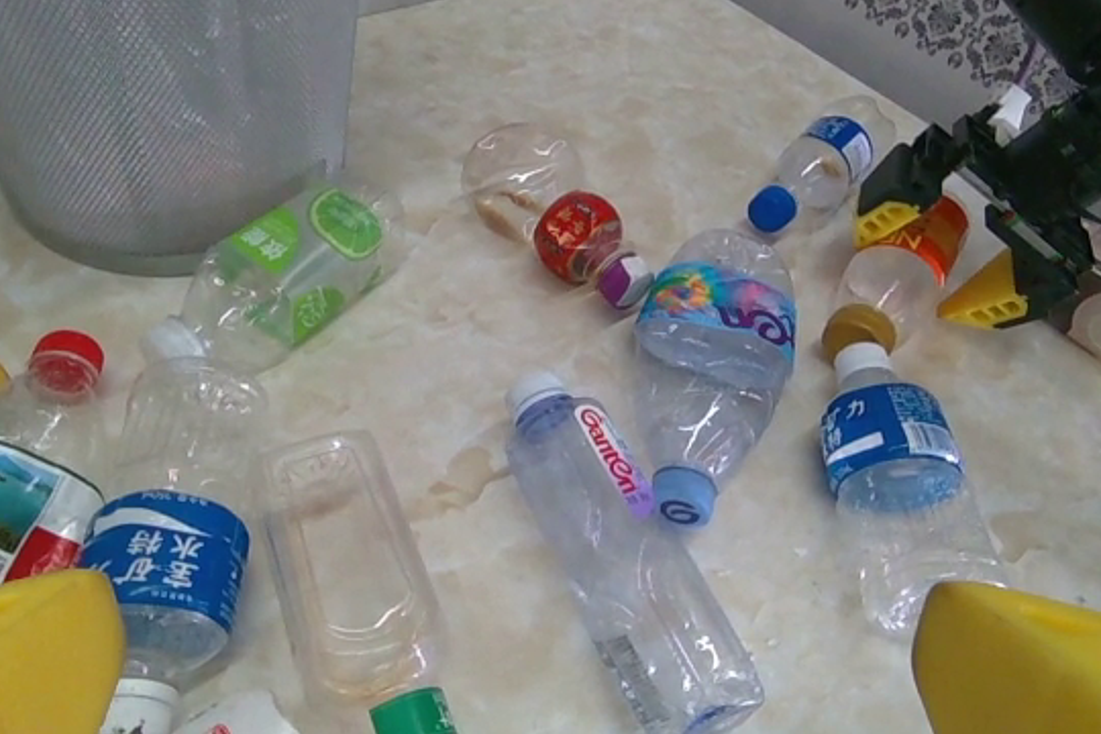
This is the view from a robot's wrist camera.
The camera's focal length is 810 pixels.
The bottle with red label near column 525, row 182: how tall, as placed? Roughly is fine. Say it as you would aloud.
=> six centimetres
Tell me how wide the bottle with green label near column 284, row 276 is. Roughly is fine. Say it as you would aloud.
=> seven centimetres
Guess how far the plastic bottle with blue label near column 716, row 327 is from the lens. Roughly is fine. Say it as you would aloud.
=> forty-five centimetres
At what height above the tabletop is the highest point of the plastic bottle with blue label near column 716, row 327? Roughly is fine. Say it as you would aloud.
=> five centimetres
